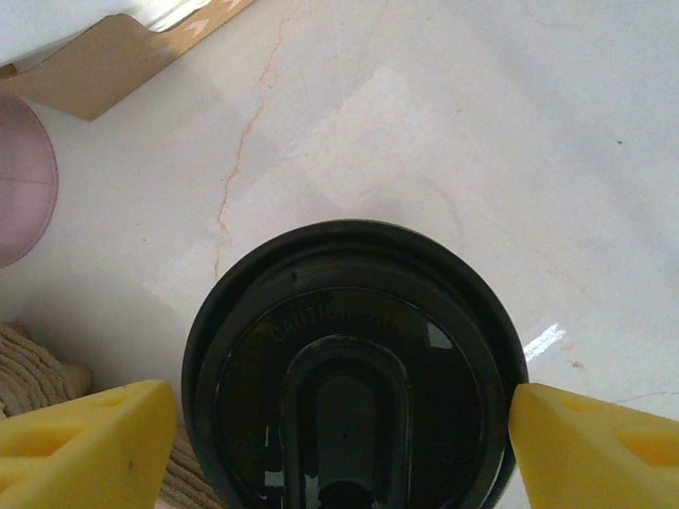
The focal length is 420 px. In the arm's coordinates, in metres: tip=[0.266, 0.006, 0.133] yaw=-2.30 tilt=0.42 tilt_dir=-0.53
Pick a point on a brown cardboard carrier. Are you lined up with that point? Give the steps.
Brown cardboard carrier: pixel (117, 55)
Going straight down, the gripper lands at: (343, 403)
Gap right in the picture ≈ -0.108 m
Gap up in the picture ≈ 0.114 m
Picture right, in the arm's axes = (cos(yaw), sin(yaw)) = (cos(-2.30), sin(-2.30)) = (-0.666, -0.746)
Picture up, in the arm's axes = (-sin(yaw), cos(yaw)) = (0.746, -0.666)
Move = gap right * picture right + gap up * picture up = -0.108 * (-0.666, -0.746) + 0.114 * (0.746, -0.666) = (0.157, 0.005) m
New position = tip + move = (0.266, 0.006) + (0.157, 0.005) = (0.423, 0.011) m
Length of the move = sqrt(0.157^2 + 0.005^2) = 0.157 m
Lined up (within 0.02 m)? 0.157 >= 0.02, so no
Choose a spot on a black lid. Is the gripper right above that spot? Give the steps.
Black lid: pixel (354, 365)
Going straight down, the gripper lands at: (343, 403)
Gap right in the picture ≈ 0.002 m
Gap up in the picture ≈ 0.008 m
Picture right, in the arm's axes = (cos(yaw), sin(yaw)) = (cos(-2.30), sin(-2.30)) = (-0.666, -0.746)
Picture up, in the arm's axes = (-sin(yaw), cos(yaw)) = (0.746, -0.666)
Move = gap right * picture right + gap up * picture up = 0.002 * (-0.666, -0.746) + 0.008 * (0.746, -0.666) = (0.005, -0.007) m
New position = tip + move = (0.266, 0.006) + (0.005, -0.007) = (0.271, -0.001) m
Length of the move = sqrt(0.005^2 + (-0.007)^2) = 0.009 m
Lined up (within 0.02 m)? 0.009 < 0.02, so yes
